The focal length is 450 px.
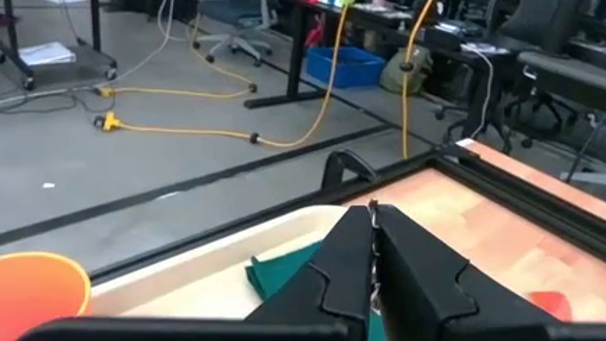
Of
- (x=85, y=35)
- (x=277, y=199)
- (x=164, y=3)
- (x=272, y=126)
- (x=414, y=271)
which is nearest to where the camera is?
(x=414, y=271)

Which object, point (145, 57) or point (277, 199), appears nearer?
point (277, 199)

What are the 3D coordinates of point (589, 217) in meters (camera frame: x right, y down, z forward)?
(0.410, 0.067, 0.638)

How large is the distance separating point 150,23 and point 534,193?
16.130 ft

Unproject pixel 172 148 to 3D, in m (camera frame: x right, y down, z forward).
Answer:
(-0.720, -0.121, 2.508)

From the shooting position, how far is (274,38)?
4.673 meters

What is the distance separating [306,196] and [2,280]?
34.3cm

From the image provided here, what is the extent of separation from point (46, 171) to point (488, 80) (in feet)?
6.769

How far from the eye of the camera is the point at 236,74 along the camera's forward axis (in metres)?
3.817

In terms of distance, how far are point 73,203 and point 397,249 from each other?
2127 millimetres

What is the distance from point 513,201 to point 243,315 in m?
0.437

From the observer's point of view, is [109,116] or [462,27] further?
[109,116]

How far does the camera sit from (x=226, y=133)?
279.8 cm

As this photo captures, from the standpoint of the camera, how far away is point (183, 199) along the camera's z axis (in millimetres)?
2093

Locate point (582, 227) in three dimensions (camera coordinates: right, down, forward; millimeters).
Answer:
(383, 77, 611)

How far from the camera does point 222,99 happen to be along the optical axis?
10.715 ft

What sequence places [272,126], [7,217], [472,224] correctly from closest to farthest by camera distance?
[472,224] < [7,217] < [272,126]

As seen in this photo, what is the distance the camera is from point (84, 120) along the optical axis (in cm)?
265.3

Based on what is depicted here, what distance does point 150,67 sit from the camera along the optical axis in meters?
3.630

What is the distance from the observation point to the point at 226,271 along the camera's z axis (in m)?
0.454

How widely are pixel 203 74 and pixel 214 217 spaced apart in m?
2.013

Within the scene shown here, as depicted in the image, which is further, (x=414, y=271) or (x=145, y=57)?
(x=145, y=57)

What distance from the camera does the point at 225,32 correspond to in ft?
15.060
